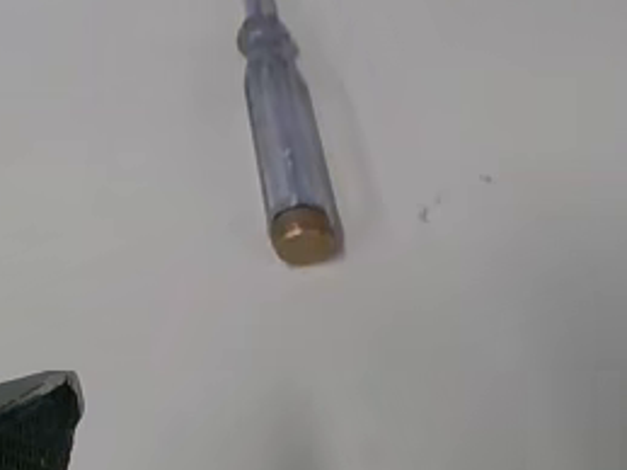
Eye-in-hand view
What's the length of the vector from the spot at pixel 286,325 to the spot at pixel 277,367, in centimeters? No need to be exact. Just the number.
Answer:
1
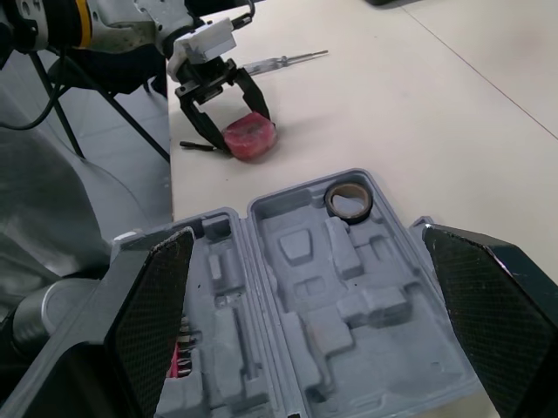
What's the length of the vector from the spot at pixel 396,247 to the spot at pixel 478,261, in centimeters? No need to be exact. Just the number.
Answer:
21
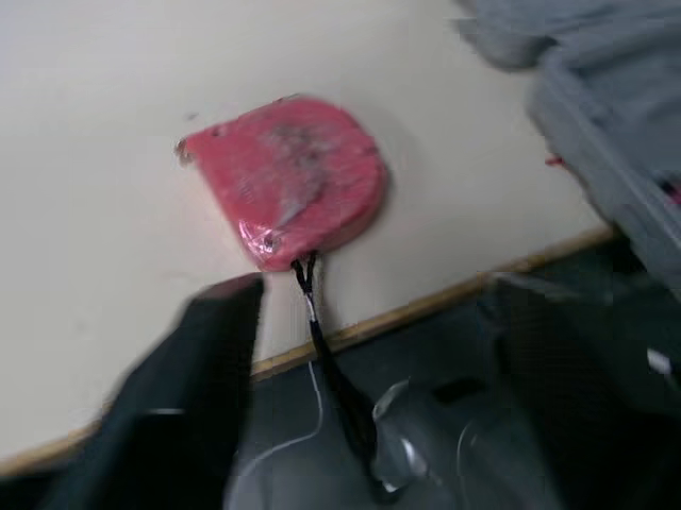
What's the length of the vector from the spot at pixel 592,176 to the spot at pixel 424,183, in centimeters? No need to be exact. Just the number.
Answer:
6
